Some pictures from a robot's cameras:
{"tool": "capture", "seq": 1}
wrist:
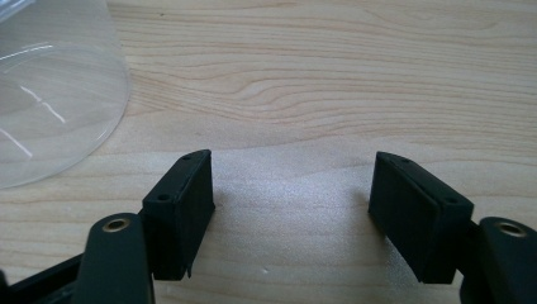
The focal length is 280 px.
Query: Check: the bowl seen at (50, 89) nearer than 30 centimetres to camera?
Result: Yes
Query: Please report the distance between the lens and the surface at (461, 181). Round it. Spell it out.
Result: Eleven centimetres
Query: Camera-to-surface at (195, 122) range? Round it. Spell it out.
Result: Thirteen centimetres
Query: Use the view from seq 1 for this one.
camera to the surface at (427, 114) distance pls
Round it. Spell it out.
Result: Thirteen centimetres
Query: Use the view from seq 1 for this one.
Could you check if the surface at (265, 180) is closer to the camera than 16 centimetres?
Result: Yes
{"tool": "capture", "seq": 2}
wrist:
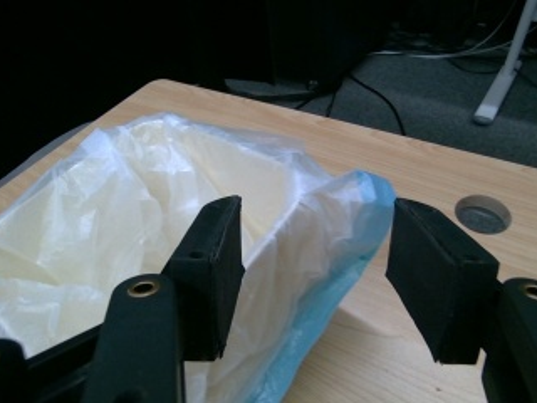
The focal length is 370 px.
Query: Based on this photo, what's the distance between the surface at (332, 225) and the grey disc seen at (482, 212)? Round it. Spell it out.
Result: Twenty-two centimetres
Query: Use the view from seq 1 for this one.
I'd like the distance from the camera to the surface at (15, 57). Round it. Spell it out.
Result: Fifteen centimetres
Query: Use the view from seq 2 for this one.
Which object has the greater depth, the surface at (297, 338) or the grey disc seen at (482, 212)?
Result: The grey disc seen at (482, 212)
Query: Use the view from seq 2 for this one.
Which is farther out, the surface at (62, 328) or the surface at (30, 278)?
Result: The surface at (30, 278)
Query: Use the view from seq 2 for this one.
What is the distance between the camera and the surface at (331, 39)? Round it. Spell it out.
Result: One hundred fifty-three centimetres
